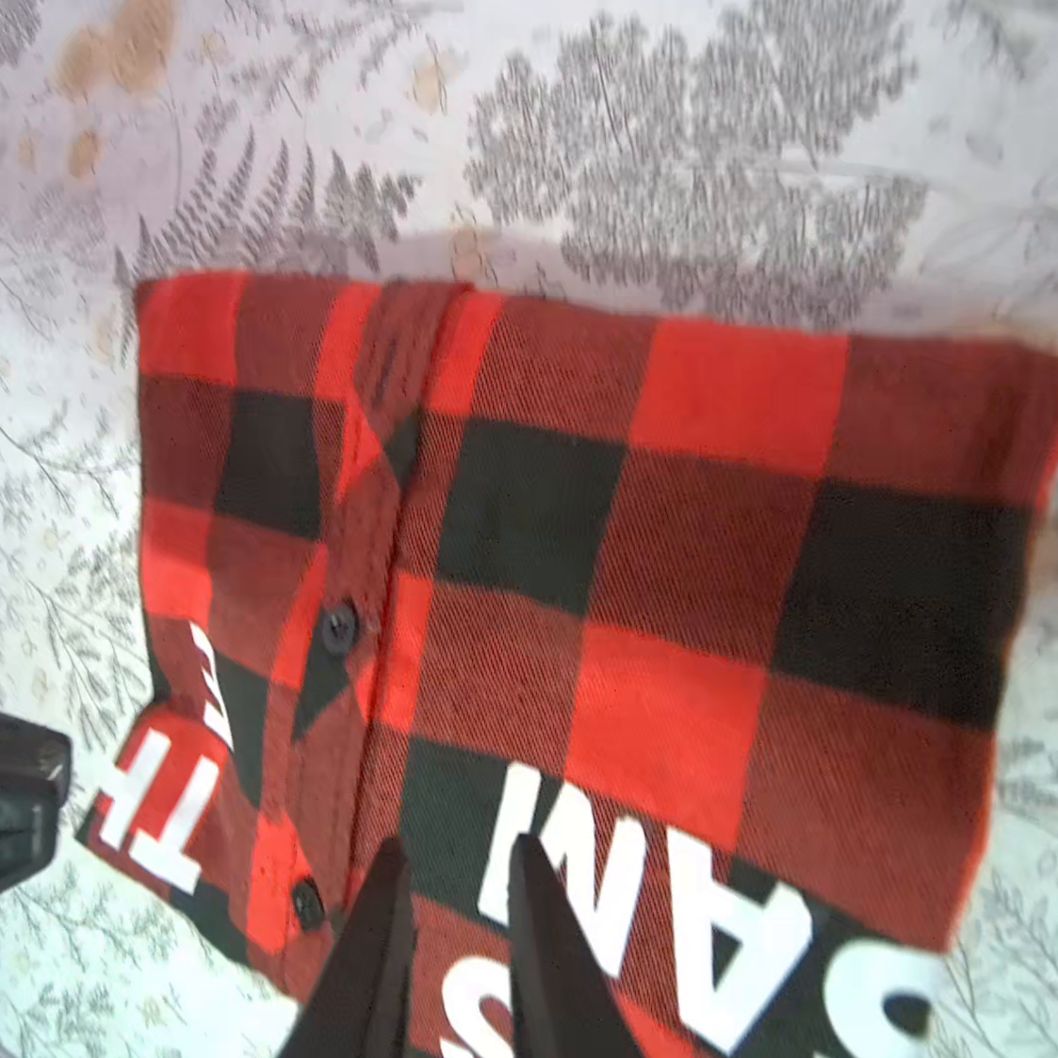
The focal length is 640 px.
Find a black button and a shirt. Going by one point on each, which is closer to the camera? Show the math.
Black button: pixel (310, 911), depth ≈ 17.5 cm
Shirt: pixel (586, 577), depth ≈ 15.0 cm
Compare the depths: 15.0 < 17.5
Answer: shirt
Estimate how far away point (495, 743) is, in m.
0.157
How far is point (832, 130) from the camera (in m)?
0.164
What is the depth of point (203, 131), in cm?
26.2
